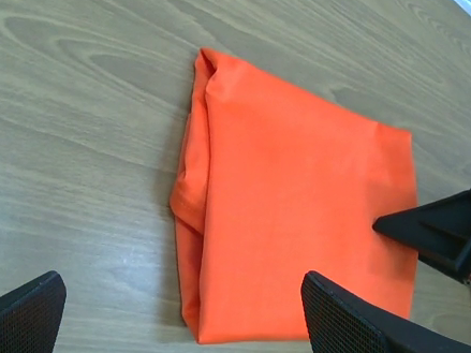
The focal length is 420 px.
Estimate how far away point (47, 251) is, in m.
0.265
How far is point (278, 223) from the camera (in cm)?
33.0
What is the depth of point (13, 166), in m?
0.260
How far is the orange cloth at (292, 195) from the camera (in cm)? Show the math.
Real size: about 21.7 cm
Edges: (291, 84), (295, 338)
Apparent size = sqrt((295 - 291)^2 + (338 - 84)^2) = 254 px
Depth = focal length * real size / apparent size = 420 * 21.7 / 254 = 35.9 cm
